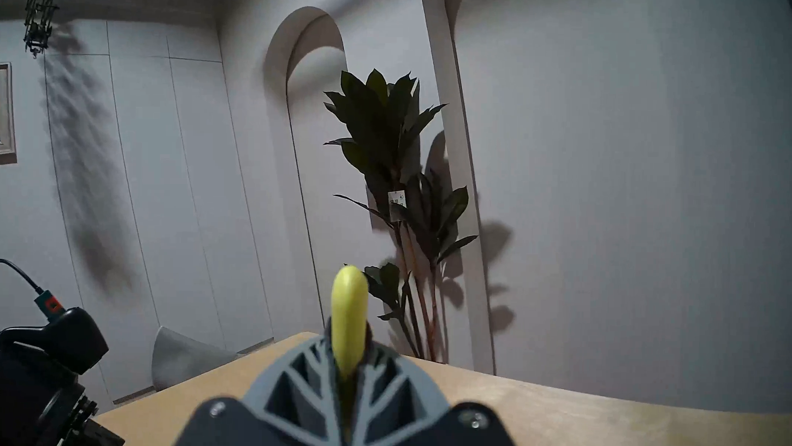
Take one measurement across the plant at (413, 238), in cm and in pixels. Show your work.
True size ≈ 115.1 cm
Edges: (369, 75), (439, 332)
Apparent size = √((439 - 369)² + (332 - 75)²) = 266 px
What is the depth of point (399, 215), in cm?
149.8
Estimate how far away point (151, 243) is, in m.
2.228
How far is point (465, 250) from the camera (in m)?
1.544
